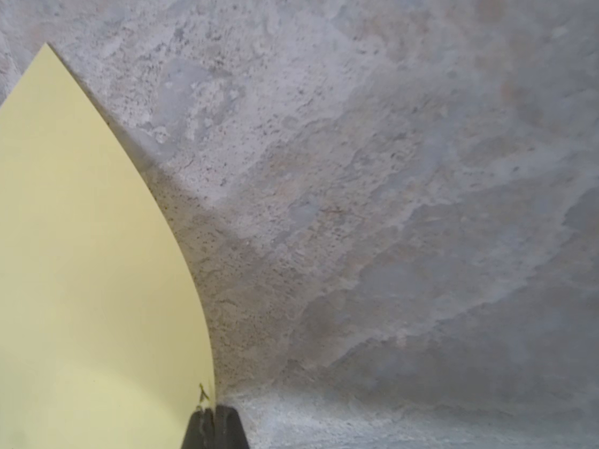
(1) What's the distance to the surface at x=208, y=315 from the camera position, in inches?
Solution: 5 in
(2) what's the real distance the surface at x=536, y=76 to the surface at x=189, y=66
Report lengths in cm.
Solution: 10 cm
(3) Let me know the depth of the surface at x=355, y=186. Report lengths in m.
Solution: 0.12 m
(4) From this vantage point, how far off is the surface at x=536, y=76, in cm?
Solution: 11 cm
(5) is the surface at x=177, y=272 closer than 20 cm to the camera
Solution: Yes
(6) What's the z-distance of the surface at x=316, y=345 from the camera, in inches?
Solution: 5 in
